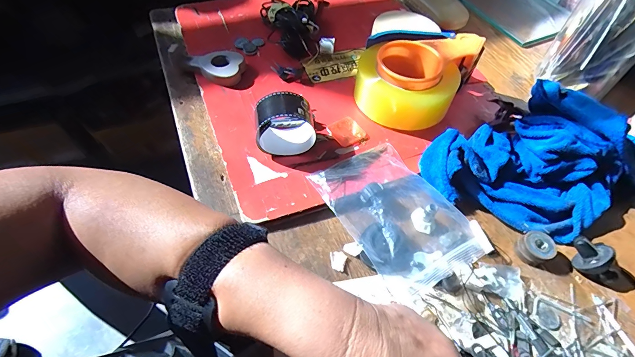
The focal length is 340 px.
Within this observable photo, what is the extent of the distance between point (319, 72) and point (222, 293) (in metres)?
0.346

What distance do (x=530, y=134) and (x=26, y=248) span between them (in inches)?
17.57

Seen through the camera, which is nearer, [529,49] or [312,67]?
[312,67]

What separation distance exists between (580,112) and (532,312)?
8.86 inches

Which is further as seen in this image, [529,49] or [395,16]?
[529,49]

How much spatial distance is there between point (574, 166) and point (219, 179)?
374mm

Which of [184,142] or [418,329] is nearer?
[418,329]

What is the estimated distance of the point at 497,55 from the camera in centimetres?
53.8

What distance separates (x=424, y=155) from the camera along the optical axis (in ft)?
1.196

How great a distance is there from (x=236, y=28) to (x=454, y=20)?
354 millimetres

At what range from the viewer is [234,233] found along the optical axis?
0.211 meters

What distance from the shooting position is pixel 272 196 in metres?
0.340

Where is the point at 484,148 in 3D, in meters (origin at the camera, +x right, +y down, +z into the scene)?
(0.182, -0.032, 0.367)

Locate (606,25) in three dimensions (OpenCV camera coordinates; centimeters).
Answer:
(34.7, -18.4, 40.5)

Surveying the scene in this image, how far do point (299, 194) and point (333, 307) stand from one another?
16.3cm

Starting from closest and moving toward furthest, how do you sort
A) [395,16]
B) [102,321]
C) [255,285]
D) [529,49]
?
[255,285] → [395,16] → [529,49] → [102,321]

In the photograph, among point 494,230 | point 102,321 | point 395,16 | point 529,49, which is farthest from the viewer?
point 102,321

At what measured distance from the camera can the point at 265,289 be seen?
190 millimetres

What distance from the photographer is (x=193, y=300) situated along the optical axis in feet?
0.644

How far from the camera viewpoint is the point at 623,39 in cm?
40.7

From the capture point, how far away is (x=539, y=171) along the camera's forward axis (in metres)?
0.361

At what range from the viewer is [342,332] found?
18.6 cm

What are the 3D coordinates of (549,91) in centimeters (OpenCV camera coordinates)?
(26.7, -10.0, 38.8)
